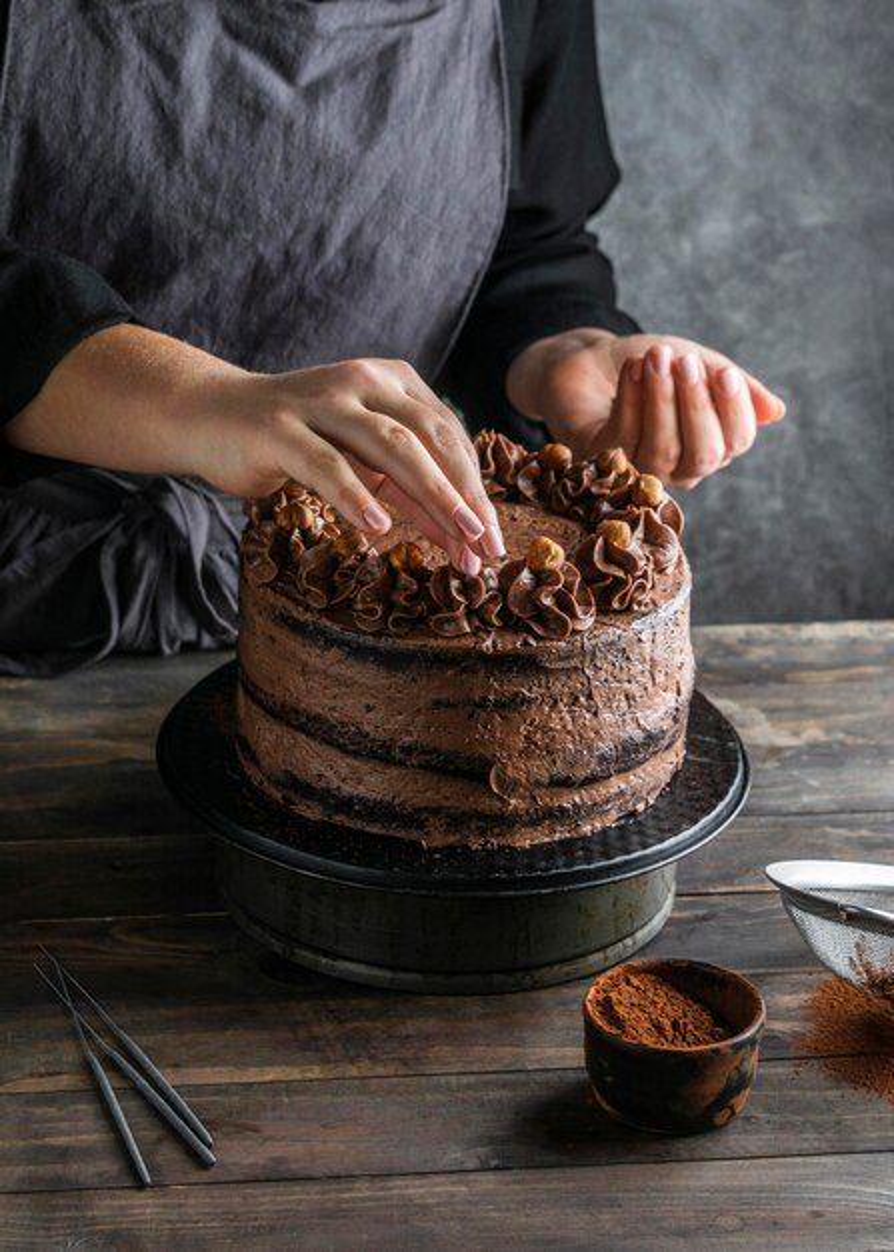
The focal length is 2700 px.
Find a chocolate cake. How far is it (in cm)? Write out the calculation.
Location: (469, 661)
Endpoints: (237, 701), (685, 621)
Size in the image = √((685 − 237)² + (701 − 621)²) = 455 px
Physical size ≈ 19.9 cm
Depth = focal length × physical size ÷ size in the image = 2700 × 19.9 ÷ 455 = 118.1 cm
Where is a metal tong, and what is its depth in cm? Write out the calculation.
Location: (131, 1071)
Endpoints: (41, 947), (207, 1167)
Size in the image = √((207 − 41)² + (1167 − 947)²) = 276 px
Physical size ≈ 11.3 cm
Depth = focal length × physical size ÷ size in the image = 2700 × 11.3 ÷ 276 = 110.5 cm
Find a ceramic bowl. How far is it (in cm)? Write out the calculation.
Location: (679, 1069)
Endpoints: (605, 1109), (759, 995)
Size in the image = √((759 − 605)² + (1109 − 995)²) = 192 px
Physical size ≈ 7.7 cm
Depth = focal length × physical size ÷ size in the image = 2700 × 7.7 ÷ 192 = 108.3 cm
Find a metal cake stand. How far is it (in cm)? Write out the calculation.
Location: (445, 887)
Endpoints: (221, 855), (673, 887)
Size in the image = √((673 − 221)² + (887 − 855)²) = 453 px
Physical size ≈ 20.0 cm
Depth = focal length × physical size ÷ size in the image = 2700 × 20.0 ÷ 453 = 119.2 cm
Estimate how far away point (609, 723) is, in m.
1.192
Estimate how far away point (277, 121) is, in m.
1.465
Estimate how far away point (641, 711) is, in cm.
120.5
